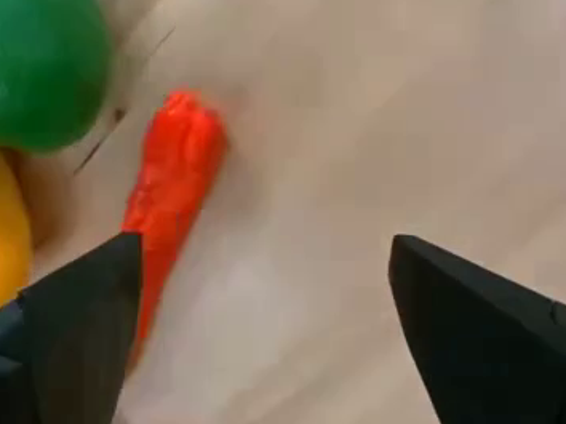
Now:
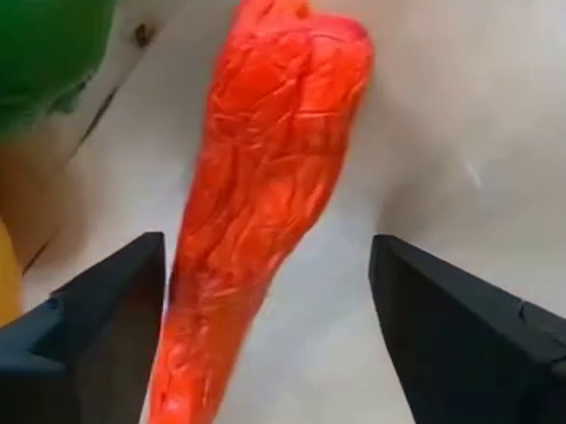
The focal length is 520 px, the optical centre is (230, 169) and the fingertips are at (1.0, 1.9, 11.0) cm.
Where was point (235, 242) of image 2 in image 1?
[151, 216]
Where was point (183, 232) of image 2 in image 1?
[127, 215]
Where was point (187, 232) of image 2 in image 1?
[130, 214]
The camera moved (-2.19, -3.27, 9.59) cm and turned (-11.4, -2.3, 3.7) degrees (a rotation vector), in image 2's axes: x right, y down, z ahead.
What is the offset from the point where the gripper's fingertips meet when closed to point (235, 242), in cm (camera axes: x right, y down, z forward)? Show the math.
Match in image 1: (151, 216)
Lens distortion: small
With the camera's turn undone = (151, 216) rotated by (11.4, 2.3, -3.7) degrees = (172, 117)
Disparity in y = 117 - 242 = -125 px
Pixels from centre = 117 - 169 = -52 px
Depth = (focal length · move down - pixels from centre · move ahead) / disparity = (520 · (-3.27) - (-52) · 9.59) / (-125) = (-1700.4 - (-498.68)) / (-125) = -1201.72 / (-125) = 9.6 cm
Right of the camera = (x - centre x) · depth / focal length = (235 - 230) · 9.6 / 520 = 0.1 cm
Down from the camera = (y - centre y) · depth / focal length = (242 - 169) · 9.6 / 520 = 1.3 cm
From the fingertips = (right, down, depth) - fingertips = (0.1, 1.3, 9.6) - (1.0, 1.9, 11.0) = (-0.9, -0.6, -1.4) cm
Would closing now pinch that exact spot? yes
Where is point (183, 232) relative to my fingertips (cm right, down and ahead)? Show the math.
Match in image 1: (127, 215)
Lens distortion: small
With the camera's turn undone = (127, 215) rotated by (11.4, 2.3, -3.7) degrees = (148, 117)
Disparity in y = 117 - 232 = -115 px
Pixels from centre = 117 - 169 = -52 px
Depth = (focal length · move down - pixels from centre · move ahead) / disparity = (520 · (-3.27) - (-52) · 9.59) / (-115) = (-1700.4 - (-498.68)) / (-115) = -1201.72 / (-115) = 10.4 cm
Right of the camera = (x - centre x) · depth / focal length = (183 - 230) · 10.4 / 520 = -0.9 cm
Down from the camera = (y - centre y) · depth / focal length = (232 - 169) · 10.4 / 520 = 1.3 cm
From the fingertips = (right, down, depth) - fingertips = (-0.9, 1.3, 10.4) - (1.0, 1.9, 11.0) = (-1.9, -0.6, -0.6) cm
Would closing now pinch that exact spot? yes
